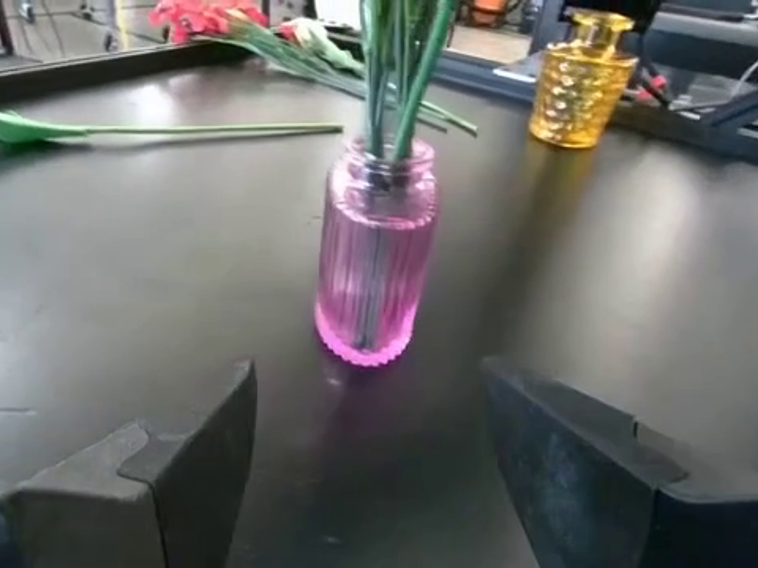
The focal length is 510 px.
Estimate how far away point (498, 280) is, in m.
0.270
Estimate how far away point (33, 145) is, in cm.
36.4
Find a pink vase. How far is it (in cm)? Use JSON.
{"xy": [381, 202], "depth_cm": 18.4}
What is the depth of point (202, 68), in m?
0.579
